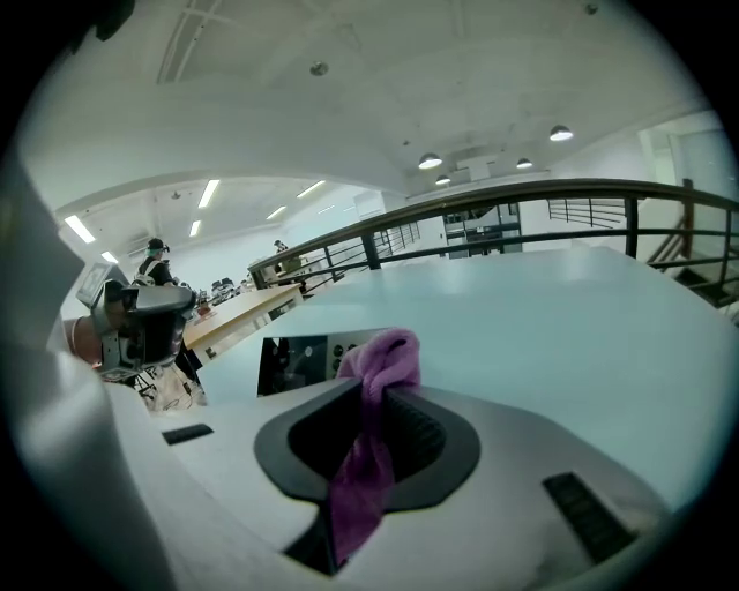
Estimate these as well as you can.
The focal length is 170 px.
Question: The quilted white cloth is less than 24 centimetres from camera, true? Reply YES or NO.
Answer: No quilted white cloth in this image.

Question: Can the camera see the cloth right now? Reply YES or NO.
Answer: YES.

